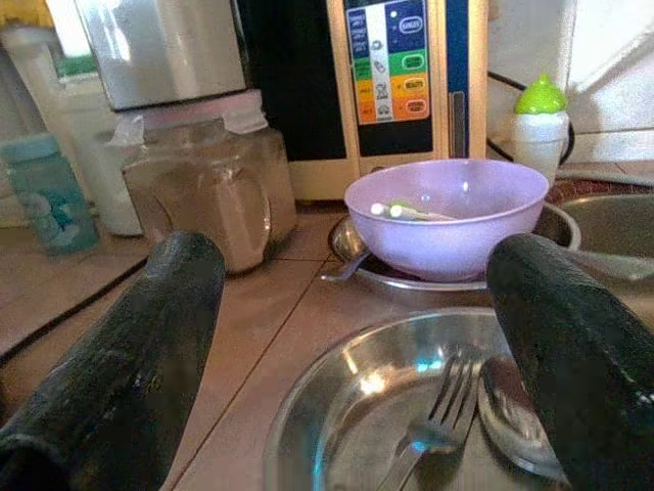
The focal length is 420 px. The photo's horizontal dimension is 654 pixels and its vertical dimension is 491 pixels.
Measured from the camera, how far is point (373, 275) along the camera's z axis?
0.844 ft

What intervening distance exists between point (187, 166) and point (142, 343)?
0.27 m

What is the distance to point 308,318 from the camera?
28.3cm

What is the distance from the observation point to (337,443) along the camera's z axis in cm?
18.0

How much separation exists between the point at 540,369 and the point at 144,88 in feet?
0.99

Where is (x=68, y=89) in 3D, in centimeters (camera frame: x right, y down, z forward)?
(-26.3, -15.5, 41.5)

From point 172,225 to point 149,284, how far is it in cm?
27.5

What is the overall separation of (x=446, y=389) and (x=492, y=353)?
31 mm

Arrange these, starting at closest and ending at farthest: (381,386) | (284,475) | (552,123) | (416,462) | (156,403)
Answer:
1. (156,403)
2. (284,475)
3. (416,462)
4. (381,386)
5. (552,123)

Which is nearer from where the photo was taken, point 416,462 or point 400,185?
point 416,462

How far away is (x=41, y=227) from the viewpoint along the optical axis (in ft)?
1.45

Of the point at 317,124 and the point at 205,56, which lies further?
the point at 317,124

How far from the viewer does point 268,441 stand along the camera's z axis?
164mm

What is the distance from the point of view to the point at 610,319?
0.07 metres

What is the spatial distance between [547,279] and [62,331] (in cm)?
34.3

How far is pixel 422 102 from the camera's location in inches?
14.42

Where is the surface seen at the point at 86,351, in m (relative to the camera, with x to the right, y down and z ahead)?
(-0.036, 0.016, 0.060)

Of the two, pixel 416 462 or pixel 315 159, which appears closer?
pixel 416 462

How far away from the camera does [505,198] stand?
1.013ft

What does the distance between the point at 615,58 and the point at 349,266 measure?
40.2 cm

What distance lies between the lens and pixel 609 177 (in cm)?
42.4

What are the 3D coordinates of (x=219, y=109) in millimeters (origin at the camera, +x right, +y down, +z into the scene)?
(-82, -98, 305)

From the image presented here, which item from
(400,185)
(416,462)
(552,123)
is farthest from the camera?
(552,123)
